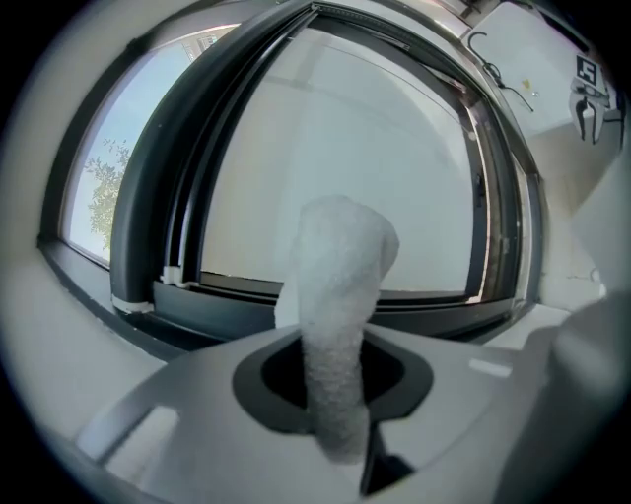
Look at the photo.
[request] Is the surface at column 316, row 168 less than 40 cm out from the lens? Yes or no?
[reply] Yes
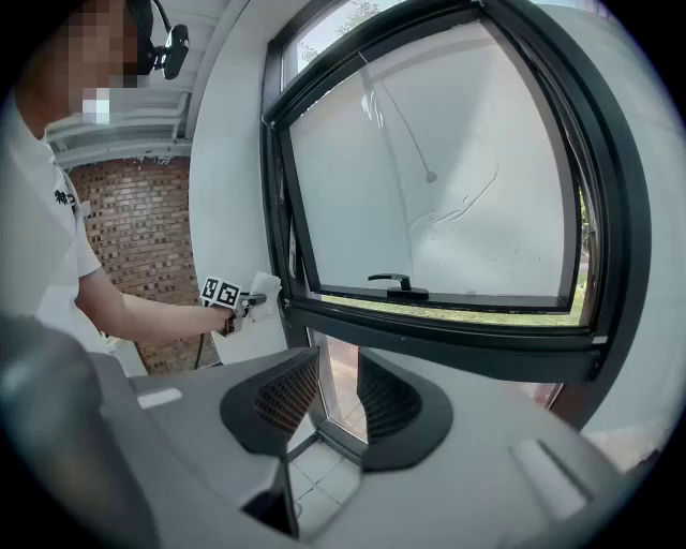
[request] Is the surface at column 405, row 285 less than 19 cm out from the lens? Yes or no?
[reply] No
